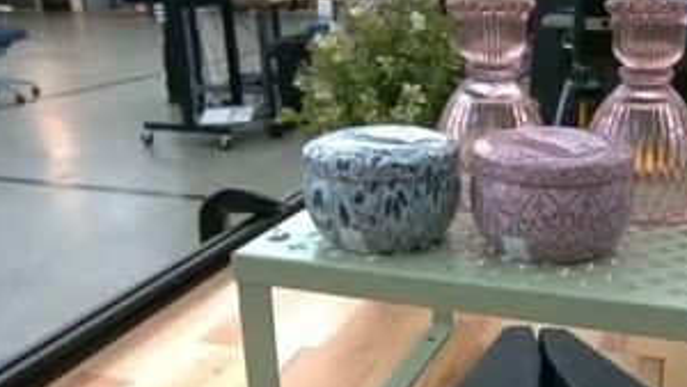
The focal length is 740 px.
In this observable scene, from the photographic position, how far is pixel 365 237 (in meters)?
0.314

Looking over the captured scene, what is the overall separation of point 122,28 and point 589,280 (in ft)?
17.264

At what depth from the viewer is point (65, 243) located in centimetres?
288.3

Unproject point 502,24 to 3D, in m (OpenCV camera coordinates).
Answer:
(0.077, -0.081, 0.351)

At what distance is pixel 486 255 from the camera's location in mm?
309

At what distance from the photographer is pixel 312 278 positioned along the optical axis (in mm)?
316

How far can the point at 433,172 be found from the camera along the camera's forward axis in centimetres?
30.7

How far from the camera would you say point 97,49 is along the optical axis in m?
5.114

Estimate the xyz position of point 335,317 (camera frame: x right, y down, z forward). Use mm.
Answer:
(-4, 89, 536)

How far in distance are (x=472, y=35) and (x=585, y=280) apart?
137 millimetres

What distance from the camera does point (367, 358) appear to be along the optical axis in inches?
18.72

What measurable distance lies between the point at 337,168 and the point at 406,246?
0.143ft

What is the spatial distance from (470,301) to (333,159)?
0.269ft

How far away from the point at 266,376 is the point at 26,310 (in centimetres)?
231.7

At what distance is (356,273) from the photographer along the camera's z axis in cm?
30.6

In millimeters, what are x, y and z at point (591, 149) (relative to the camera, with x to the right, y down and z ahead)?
(102, -18, 294)

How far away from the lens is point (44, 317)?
237.2 centimetres

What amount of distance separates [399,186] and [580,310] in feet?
0.289
